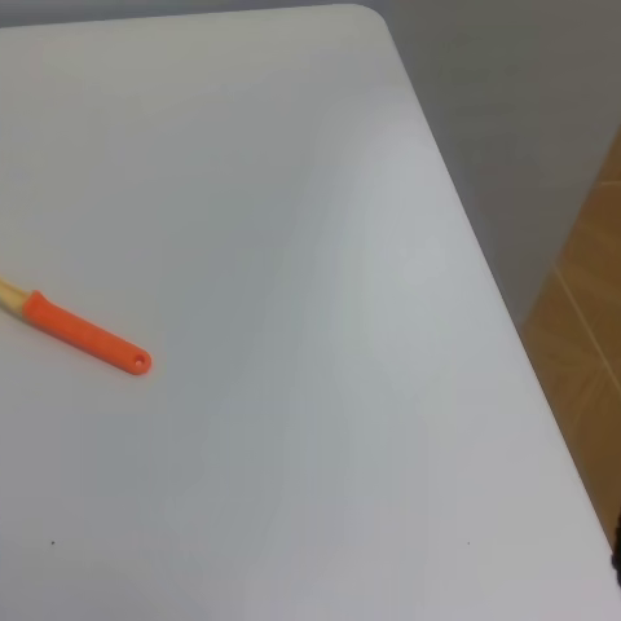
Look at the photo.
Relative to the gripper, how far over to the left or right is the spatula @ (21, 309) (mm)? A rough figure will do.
147 mm left.
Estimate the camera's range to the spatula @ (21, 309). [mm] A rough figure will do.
447 mm.
